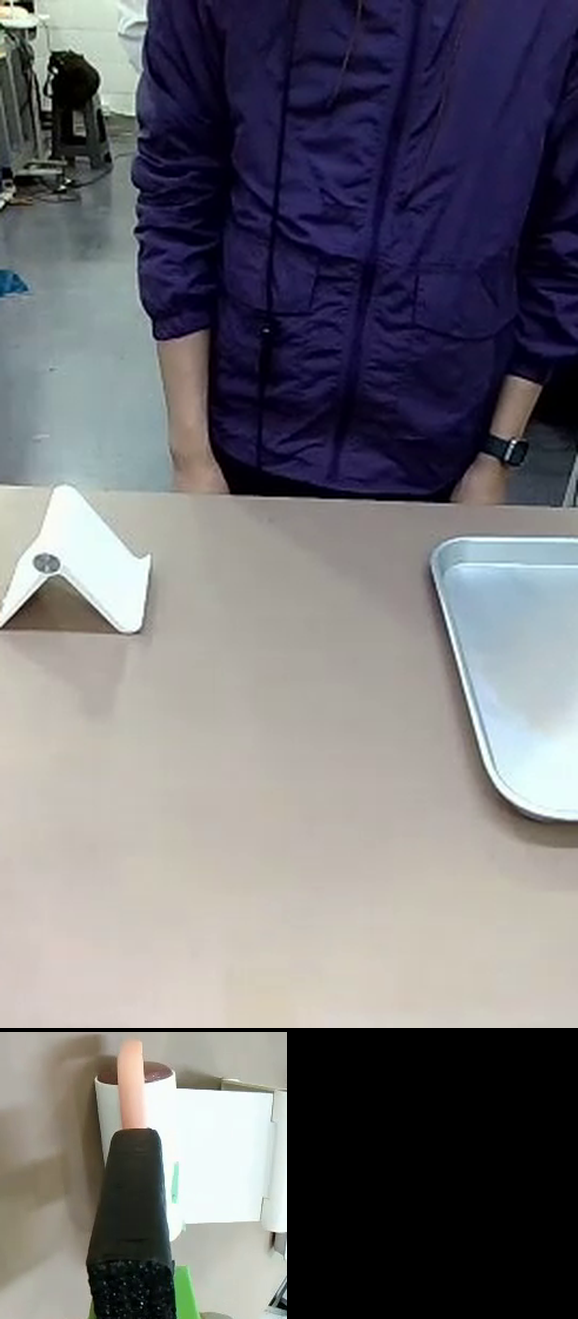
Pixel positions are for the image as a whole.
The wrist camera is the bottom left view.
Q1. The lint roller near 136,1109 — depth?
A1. Roughly 0.187 m.

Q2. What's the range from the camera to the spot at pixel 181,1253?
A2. Looks like 0.378 m.

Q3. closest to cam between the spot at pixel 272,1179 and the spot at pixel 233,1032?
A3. The spot at pixel 272,1179 is nearer the lens.

